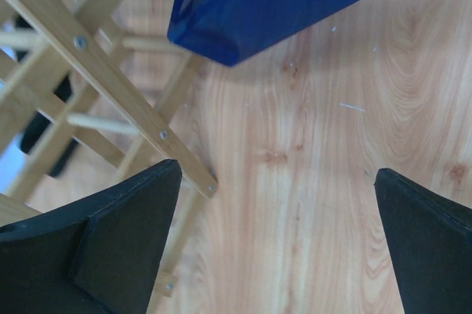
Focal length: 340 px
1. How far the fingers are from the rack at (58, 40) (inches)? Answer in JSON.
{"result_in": 6.0}
